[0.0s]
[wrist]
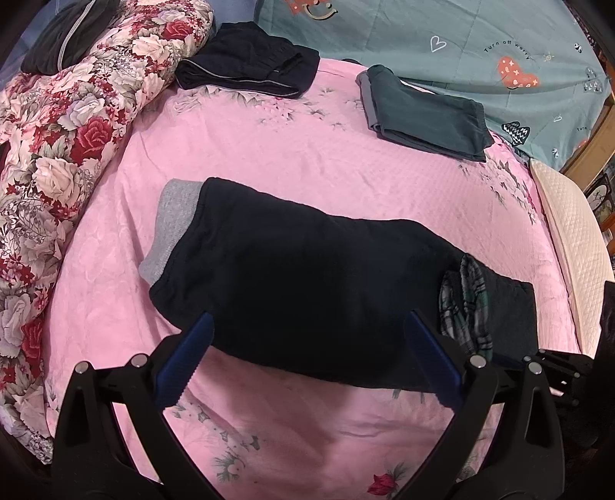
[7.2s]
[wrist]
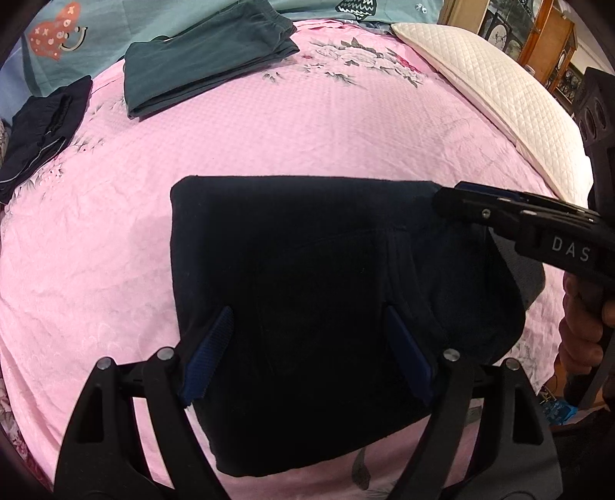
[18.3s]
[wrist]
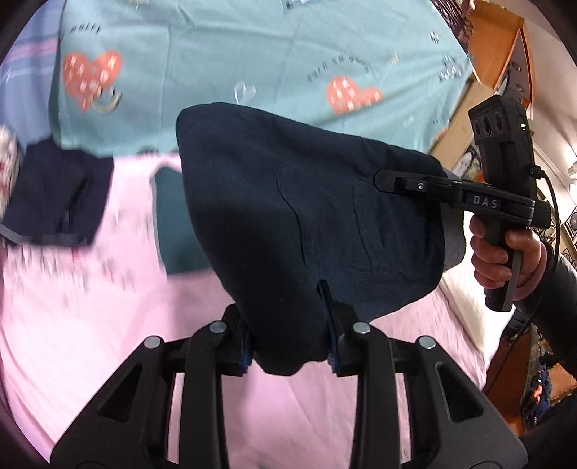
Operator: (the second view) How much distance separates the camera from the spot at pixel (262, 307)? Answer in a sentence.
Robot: The estimated depth of the spot at pixel (262, 307) from the camera is 11.4 cm.
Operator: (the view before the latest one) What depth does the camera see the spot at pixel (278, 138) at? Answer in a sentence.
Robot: The camera is separated from the spot at pixel (278, 138) by 22.5 cm.
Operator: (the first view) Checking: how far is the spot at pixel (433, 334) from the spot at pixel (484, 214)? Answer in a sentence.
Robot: As the crow flies, the spot at pixel (433, 334) to the spot at pixel (484, 214) is 37.4 cm.
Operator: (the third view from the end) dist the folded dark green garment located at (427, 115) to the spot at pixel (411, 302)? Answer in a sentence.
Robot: The real-world distance between the folded dark green garment located at (427, 115) and the spot at pixel (411, 302) is approximately 34.7 cm.
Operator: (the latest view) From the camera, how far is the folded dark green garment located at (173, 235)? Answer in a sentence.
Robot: From where the picture was taken, the folded dark green garment located at (173, 235) is about 29.5 cm away.
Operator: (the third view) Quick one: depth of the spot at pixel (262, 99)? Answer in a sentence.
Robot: The camera's distance to the spot at pixel (262, 99) comes out to 40.8 cm.
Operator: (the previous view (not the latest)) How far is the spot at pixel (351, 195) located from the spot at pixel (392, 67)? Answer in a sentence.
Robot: The distance from the spot at pixel (351, 195) to the spot at pixel (392, 67) is 41.3 cm.
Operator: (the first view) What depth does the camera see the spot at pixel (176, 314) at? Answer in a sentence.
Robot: From where the picture was taken, the spot at pixel (176, 314) is about 14.5 cm away.
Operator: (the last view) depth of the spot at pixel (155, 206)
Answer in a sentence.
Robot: The range from the camera to the spot at pixel (155, 206) is 30.7 cm.
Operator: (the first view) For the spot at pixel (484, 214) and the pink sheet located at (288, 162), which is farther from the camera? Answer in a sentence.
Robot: Out of the spot at pixel (484, 214) and the pink sheet located at (288, 162), the one further from the camera is the spot at pixel (484, 214).
